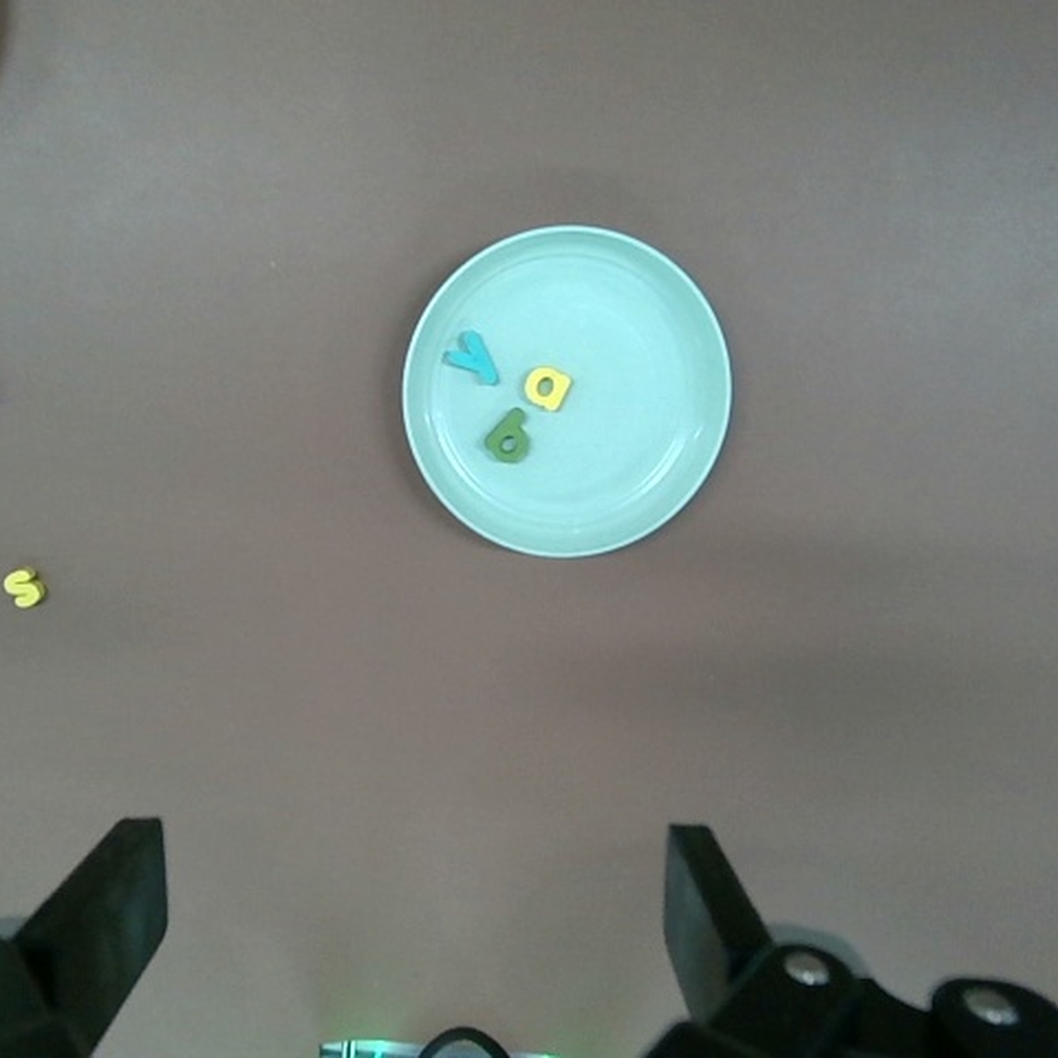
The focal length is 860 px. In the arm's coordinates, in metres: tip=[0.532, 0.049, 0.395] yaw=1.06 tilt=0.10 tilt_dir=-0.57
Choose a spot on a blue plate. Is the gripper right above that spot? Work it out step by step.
Blue plate: at (585, 303)
Where the gripper would land: (459, 496)
Error right in the image ~ 0.079 m
Error up in the image ~ 0.117 m
Image right, in the arm's axes = (cos(yaw), sin(yaw)) = (cos(1.06), sin(1.06)) = (0.489, 0.872)
Image up, in the arm's axes = (-sin(yaw), cos(yaw)) = (-0.872, 0.489)
Move = error right * image right + error up * image up = 0.079 * (0.489, 0.872) + 0.117 * (-0.872, 0.489) = (-0.063, 0.126) m
Target = tip + move = (0.532, 0.049) + (-0.063, 0.126) = (0.469, 0.175) m
Distance to move = sqrt((-0.063)**2 + 0.126**2) = 0.141 m
Lined up (within 0.02 m)? 0.141 >= 0.02, so no
